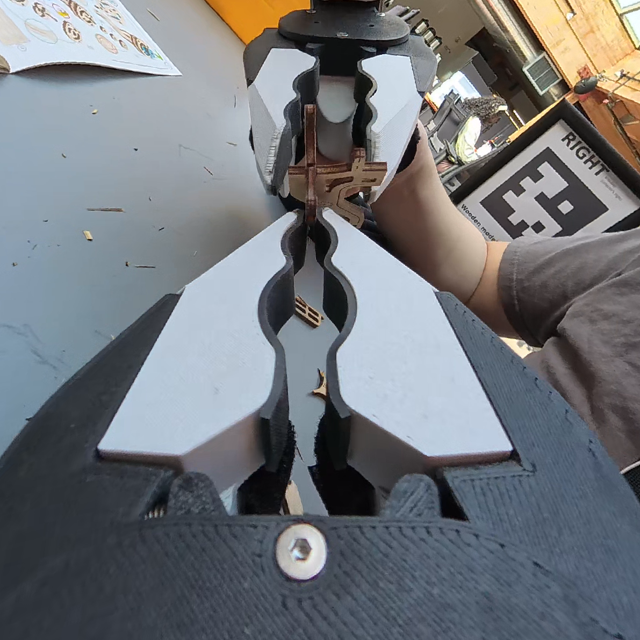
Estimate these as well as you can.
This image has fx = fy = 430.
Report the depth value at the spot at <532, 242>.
0.411 m.
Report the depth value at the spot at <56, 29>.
0.204 m.
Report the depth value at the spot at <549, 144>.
0.731 m.
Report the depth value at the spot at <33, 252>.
0.150 m.
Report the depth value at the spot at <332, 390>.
0.077 m.
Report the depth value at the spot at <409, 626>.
0.050 m.
